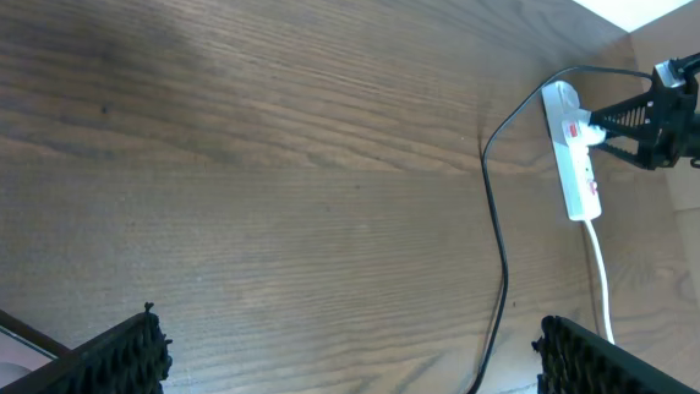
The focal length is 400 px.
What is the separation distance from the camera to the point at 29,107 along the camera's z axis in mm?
242

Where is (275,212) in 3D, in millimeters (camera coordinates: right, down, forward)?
(-58, 12, 316)

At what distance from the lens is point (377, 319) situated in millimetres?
349

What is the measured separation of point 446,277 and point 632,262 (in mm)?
468

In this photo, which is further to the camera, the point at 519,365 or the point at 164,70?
the point at 519,365

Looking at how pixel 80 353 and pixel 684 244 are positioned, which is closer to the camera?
pixel 80 353

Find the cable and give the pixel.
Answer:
[499,244]

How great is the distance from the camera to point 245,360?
28.0 cm

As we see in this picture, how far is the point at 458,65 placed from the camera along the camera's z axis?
49.6 centimetres

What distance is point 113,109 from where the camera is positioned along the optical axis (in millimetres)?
267

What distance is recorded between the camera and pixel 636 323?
0.63 m

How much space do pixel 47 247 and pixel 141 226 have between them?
5.0 centimetres

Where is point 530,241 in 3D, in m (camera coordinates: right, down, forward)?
(0.234, 0.058, 0.506)

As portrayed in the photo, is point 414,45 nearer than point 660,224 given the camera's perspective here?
Yes

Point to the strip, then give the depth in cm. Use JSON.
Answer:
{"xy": [577, 171], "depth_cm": 56.6}

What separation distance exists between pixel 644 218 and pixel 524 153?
390 mm

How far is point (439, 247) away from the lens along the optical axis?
0.41 metres

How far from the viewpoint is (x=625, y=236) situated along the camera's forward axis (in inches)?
26.41

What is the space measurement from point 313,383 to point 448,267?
0.18 m
